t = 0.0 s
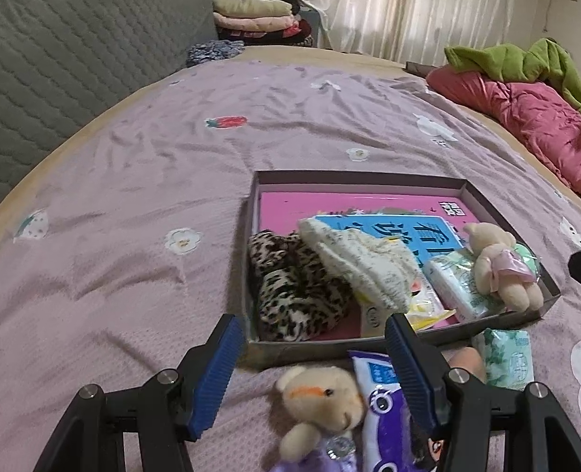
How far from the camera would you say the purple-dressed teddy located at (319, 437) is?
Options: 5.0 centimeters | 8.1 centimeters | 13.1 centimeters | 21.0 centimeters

13.1 centimeters

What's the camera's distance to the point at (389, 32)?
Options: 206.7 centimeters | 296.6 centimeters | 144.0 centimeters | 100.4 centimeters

206.7 centimeters

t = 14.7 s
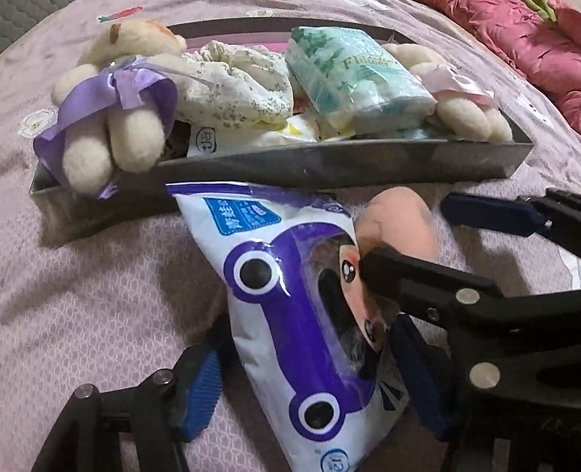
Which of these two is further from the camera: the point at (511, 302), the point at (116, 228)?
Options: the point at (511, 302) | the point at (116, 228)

the point at (116, 228)

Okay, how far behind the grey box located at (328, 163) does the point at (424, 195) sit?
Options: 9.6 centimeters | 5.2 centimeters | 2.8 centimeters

2.8 centimeters

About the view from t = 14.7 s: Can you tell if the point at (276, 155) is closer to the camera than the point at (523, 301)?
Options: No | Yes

No

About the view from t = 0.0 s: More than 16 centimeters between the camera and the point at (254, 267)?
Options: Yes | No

Yes

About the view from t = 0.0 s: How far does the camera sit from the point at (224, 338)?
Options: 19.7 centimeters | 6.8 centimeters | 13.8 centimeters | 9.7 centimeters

9.7 centimeters

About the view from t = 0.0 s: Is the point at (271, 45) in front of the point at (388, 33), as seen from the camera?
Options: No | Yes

Yes

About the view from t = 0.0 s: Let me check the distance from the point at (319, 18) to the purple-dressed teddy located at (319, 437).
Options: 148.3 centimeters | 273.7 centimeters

273.7 centimeters

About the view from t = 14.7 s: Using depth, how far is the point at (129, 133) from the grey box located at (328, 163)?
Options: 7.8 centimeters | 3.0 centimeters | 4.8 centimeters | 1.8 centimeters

7.8 centimeters

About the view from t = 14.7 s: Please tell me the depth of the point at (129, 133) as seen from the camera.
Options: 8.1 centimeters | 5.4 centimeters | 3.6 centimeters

8.1 centimeters

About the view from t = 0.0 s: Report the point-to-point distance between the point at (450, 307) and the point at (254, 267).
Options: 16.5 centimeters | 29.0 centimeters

16.5 centimeters

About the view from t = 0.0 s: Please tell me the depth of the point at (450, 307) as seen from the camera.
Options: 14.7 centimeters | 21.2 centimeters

21.2 centimeters

